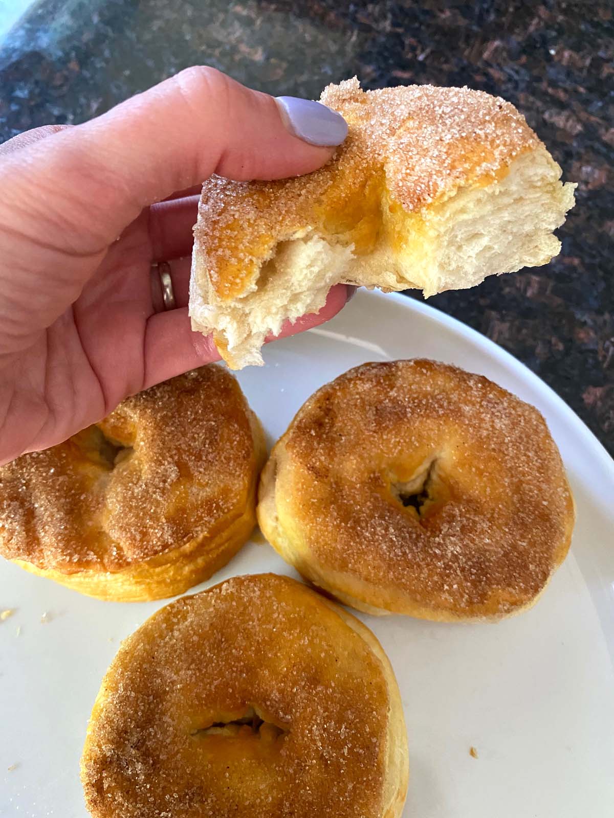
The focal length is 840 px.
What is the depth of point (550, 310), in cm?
22.6
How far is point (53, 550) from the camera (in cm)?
18.2
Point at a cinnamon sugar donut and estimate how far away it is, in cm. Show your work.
Position in the image: (376, 214)
Edge pixels: (190, 283), (544, 149)
Span in the image = sqrt((544 - 190)^2 + (283 - 149)^2) = 379 px
Physical span ≈ 7.2 cm
Depth = focal length * physical span / span in the image = 840 * 7.2 / 379 = 16.0 cm
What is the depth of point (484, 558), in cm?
17.7
